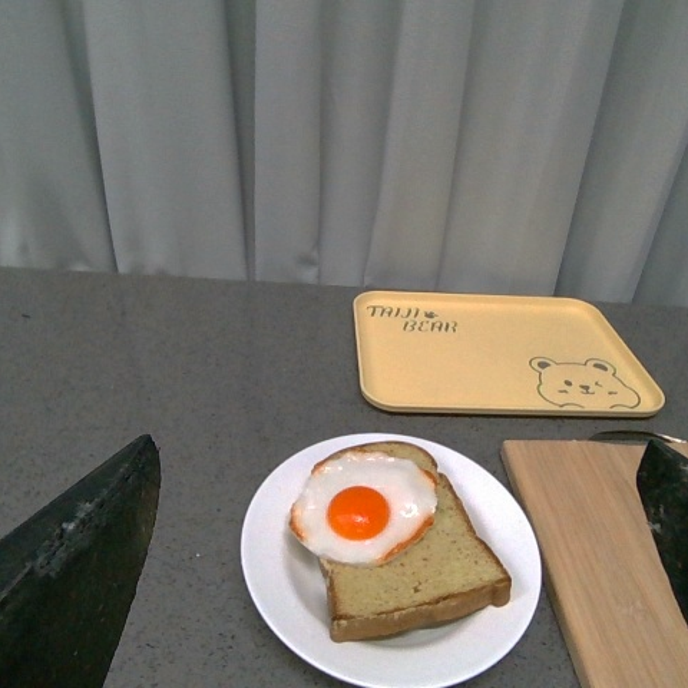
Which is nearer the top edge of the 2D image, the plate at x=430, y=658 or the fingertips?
The fingertips.

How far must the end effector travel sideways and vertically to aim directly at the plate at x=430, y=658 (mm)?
40mm right, then 244mm down.

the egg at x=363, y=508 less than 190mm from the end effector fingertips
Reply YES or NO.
NO.

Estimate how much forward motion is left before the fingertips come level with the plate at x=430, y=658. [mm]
About 113mm.

